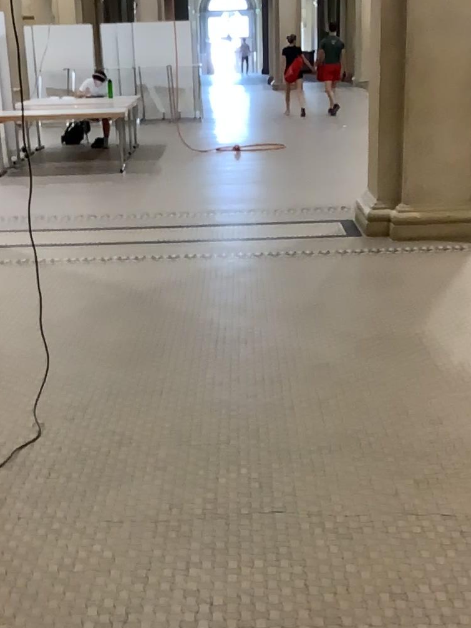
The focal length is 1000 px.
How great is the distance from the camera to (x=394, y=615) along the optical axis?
8.82ft

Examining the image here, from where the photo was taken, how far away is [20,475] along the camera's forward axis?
11.9ft

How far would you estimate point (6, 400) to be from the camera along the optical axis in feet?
14.3

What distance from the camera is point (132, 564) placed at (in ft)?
9.83

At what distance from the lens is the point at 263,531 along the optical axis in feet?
10.4

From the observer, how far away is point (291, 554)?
3.03 m

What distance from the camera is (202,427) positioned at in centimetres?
401

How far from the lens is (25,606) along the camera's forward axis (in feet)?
9.12
